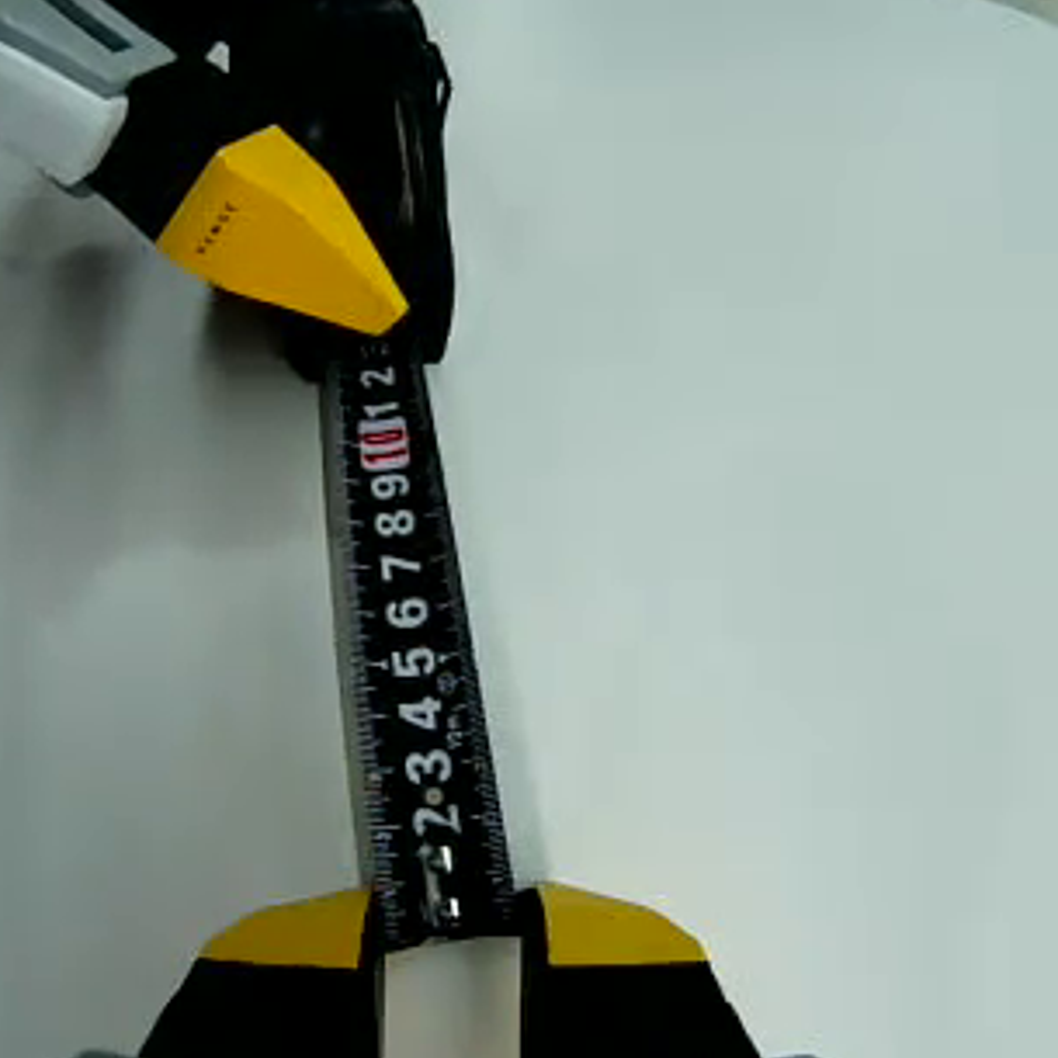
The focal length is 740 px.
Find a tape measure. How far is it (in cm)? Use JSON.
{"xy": [428, 803], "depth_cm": 11.0}
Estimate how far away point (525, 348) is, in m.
0.178
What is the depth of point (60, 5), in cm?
11.3
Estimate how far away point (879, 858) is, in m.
0.120
